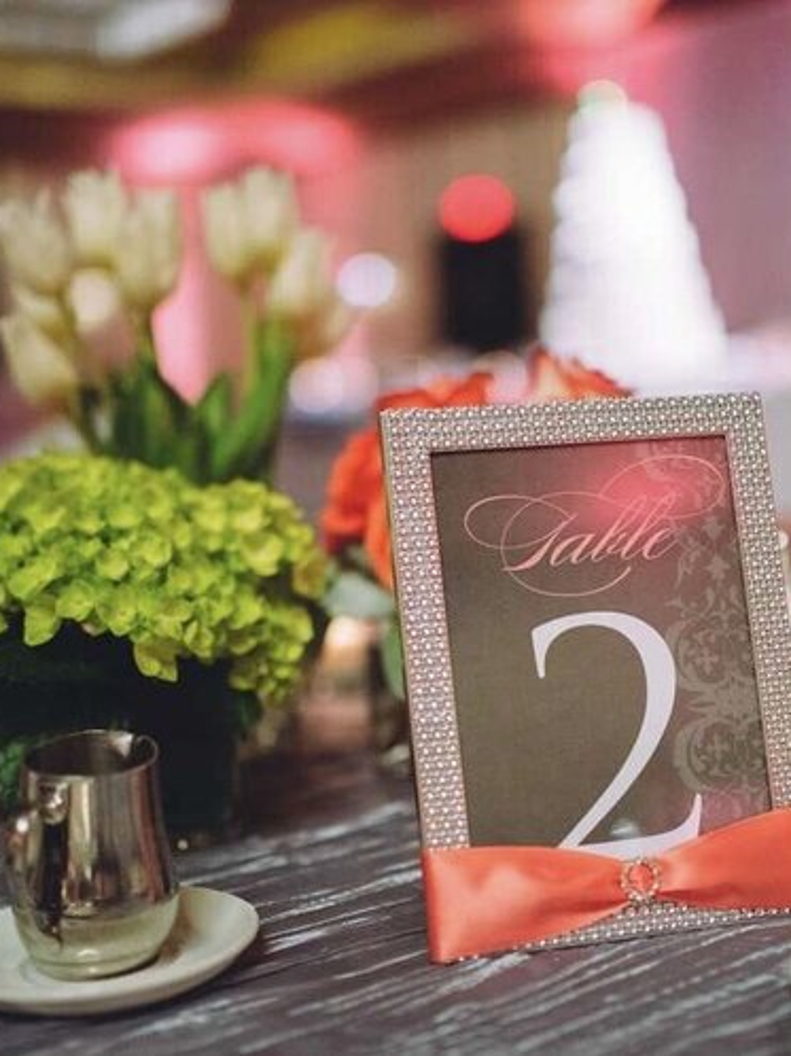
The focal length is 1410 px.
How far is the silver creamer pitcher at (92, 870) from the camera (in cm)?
68.8
